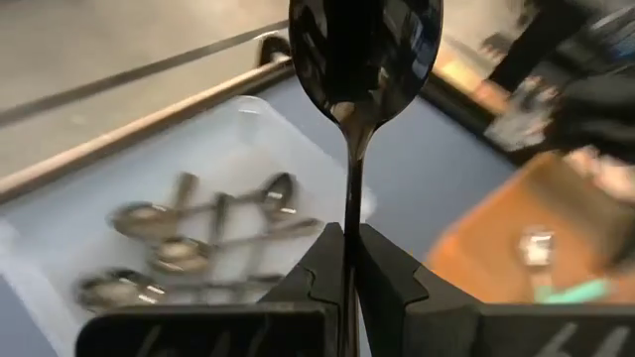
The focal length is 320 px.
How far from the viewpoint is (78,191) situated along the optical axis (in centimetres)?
28.3

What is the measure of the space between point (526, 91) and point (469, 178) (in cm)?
26.3

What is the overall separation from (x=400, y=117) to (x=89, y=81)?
1640mm

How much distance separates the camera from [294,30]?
3.53 inches

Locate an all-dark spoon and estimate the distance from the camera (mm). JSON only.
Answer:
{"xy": [362, 45], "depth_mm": 88}

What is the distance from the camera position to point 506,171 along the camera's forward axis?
496mm

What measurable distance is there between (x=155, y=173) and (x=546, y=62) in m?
0.841

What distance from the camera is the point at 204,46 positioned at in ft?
6.213

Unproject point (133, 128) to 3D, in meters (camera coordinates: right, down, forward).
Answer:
(-0.209, -0.060, 0.357)

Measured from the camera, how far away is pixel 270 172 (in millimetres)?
384

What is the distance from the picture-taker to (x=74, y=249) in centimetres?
28.4

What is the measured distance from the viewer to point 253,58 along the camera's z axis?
1931mm

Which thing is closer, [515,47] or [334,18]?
[334,18]

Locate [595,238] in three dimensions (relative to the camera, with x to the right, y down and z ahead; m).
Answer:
(0.387, 0.080, 0.446)

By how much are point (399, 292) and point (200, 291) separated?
271mm

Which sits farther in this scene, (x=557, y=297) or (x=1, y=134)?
(x=1, y=134)

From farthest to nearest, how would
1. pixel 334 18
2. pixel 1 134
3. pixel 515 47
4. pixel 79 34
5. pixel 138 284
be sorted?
pixel 79 34
pixel 1 134
pixel 515 47
pixel 138 284
pixel 334 18

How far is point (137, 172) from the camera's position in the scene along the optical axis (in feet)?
1.061
